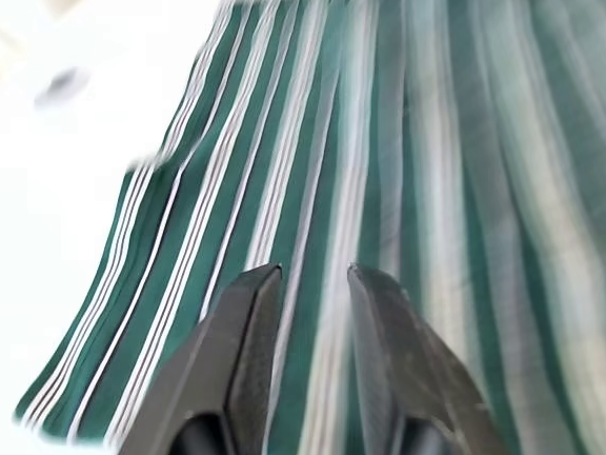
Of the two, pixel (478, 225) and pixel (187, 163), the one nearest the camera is pixel (478, 225).
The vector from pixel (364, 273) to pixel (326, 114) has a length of fifteen centimetres.
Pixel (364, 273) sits seven centimetres from the camera.
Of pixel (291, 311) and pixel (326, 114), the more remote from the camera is pixel (326, 114).
